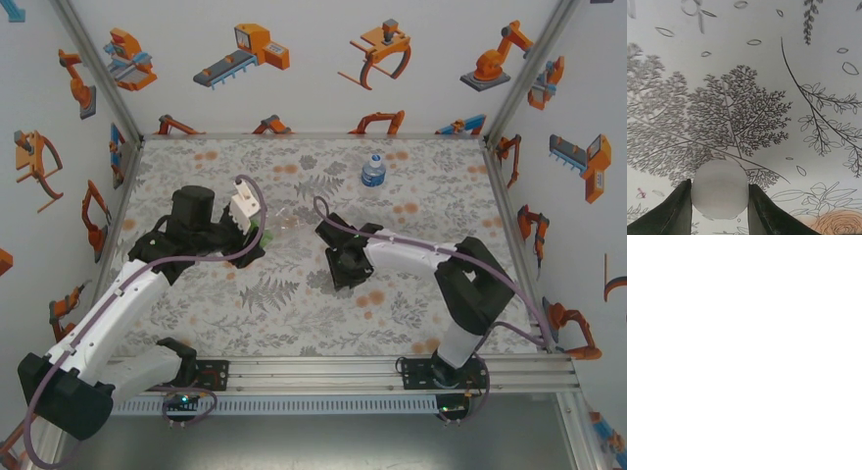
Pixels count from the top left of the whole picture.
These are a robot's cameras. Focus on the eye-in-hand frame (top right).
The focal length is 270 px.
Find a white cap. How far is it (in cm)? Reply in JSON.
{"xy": [719, 188], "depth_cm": 13.7}
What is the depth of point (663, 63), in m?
0.122
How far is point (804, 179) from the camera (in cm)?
15.5
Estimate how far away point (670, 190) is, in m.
0.168
